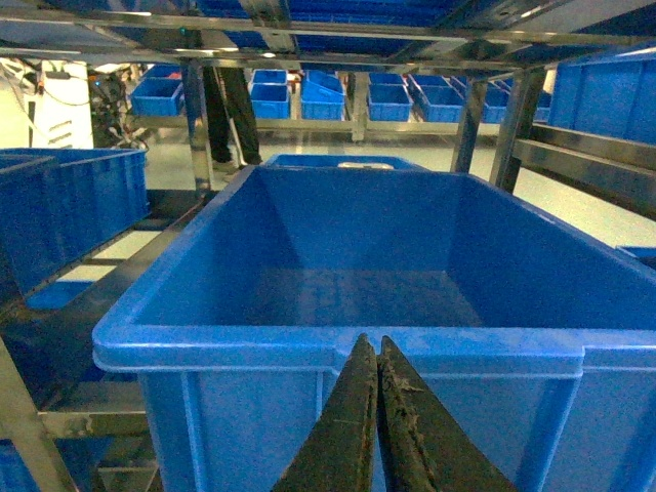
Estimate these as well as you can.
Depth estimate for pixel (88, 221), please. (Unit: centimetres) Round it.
76 cm
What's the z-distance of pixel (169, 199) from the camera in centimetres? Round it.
105 cm
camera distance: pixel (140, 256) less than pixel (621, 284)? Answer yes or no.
no
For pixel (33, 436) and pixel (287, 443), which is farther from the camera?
pixel (33, 436)
